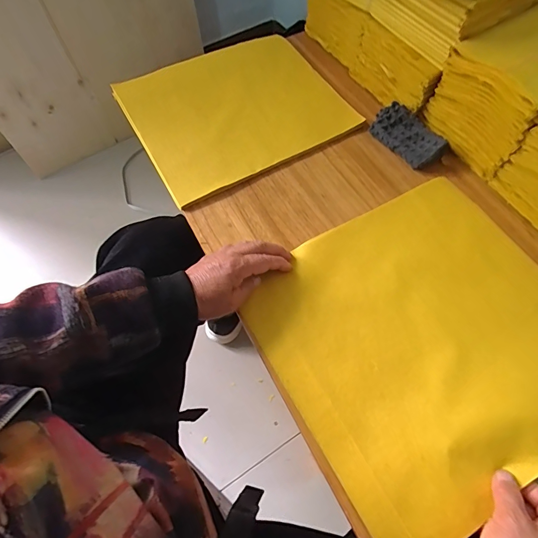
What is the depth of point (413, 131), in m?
0.515
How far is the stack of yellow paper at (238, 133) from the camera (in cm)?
59.1
